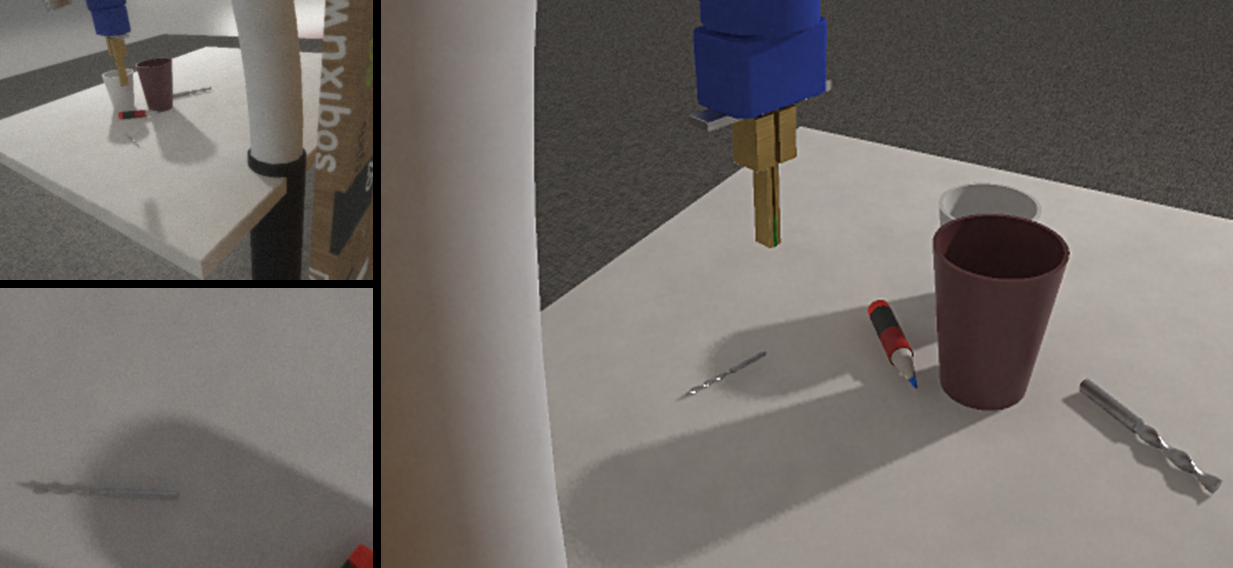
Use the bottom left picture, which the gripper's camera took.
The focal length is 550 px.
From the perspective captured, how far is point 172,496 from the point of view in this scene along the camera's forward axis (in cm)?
25.5

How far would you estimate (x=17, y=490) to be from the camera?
256 millimetres

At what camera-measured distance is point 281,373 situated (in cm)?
25.3

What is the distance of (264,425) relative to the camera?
0.840ft

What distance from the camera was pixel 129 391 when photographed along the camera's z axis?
0.252 m

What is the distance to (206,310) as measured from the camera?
248 mm
